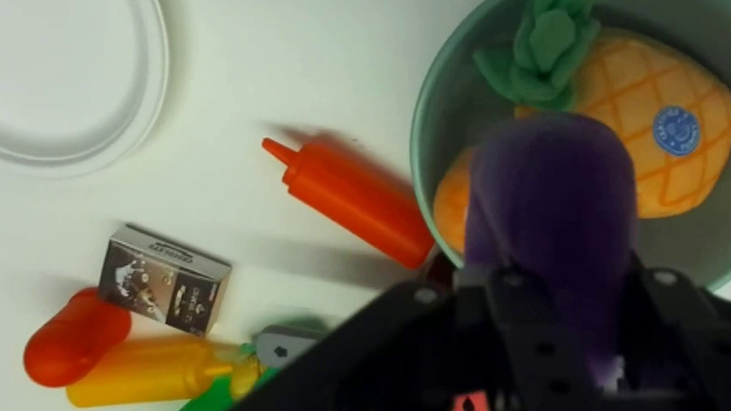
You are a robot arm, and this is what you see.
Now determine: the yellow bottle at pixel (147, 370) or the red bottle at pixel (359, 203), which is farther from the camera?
yellow bottle

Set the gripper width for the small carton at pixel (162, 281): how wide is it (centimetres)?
5.3

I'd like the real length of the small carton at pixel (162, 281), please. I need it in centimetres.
7.8

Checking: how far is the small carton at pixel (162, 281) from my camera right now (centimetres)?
39.7

